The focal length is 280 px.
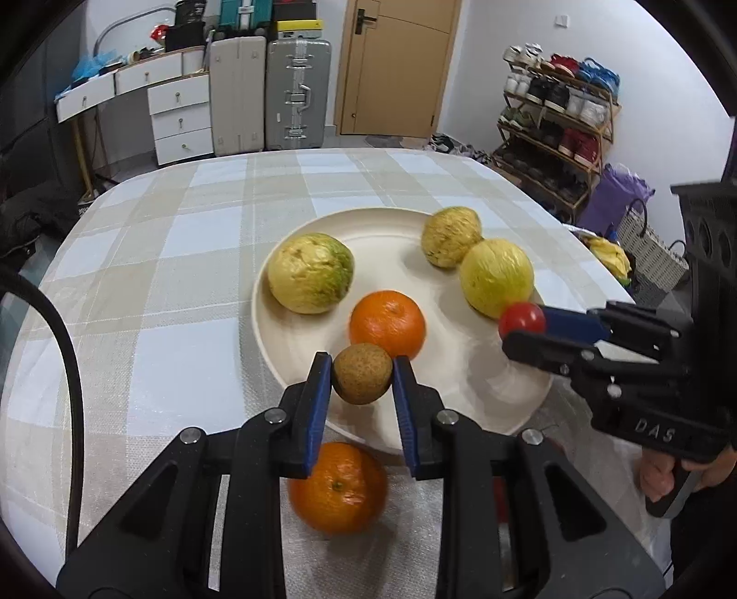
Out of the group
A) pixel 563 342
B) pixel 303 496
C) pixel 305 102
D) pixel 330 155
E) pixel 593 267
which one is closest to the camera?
pixel 303 496

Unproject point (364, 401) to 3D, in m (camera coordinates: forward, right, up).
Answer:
(0.111, 0.001, -0.047)

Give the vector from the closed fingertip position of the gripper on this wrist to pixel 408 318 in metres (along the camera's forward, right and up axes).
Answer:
(0.008, 0.023, 0.020)

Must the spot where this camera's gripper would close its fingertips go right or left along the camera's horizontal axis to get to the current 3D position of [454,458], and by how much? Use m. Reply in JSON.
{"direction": "right", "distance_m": 0.025}

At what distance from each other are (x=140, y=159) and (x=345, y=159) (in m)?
1.95

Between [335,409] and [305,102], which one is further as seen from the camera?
[305,102]

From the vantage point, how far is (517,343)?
0.13m

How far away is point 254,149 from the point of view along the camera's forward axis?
137.5 cm

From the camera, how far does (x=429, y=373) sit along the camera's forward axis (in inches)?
6.11

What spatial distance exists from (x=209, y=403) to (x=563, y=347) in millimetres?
183

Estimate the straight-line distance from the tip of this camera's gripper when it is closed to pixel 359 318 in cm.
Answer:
2.2

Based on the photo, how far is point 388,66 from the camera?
1.62 meters

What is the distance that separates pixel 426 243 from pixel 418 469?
0.17 metres

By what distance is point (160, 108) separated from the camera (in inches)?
37.26

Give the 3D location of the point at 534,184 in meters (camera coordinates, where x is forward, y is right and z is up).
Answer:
(1.251, 0.937, 0.560)

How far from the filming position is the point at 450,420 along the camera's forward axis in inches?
2.97

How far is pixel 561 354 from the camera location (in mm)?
110

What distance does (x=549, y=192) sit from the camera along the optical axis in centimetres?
118.3

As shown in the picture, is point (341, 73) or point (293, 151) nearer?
point (293, 151)

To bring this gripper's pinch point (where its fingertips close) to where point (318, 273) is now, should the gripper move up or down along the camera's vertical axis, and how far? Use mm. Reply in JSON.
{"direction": "up", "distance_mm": 43}

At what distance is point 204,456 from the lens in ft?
0.20

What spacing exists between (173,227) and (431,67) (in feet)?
7.75

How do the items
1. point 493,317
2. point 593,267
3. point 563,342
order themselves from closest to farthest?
1. point 563,342
2. point 493,317
3. point 593,267

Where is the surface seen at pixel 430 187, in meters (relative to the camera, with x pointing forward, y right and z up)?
(0.350, 0.091, 0.133)

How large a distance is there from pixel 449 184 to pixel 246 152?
1402 millimetres

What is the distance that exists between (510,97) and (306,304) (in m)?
1.75

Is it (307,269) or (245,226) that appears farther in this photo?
(245,226)
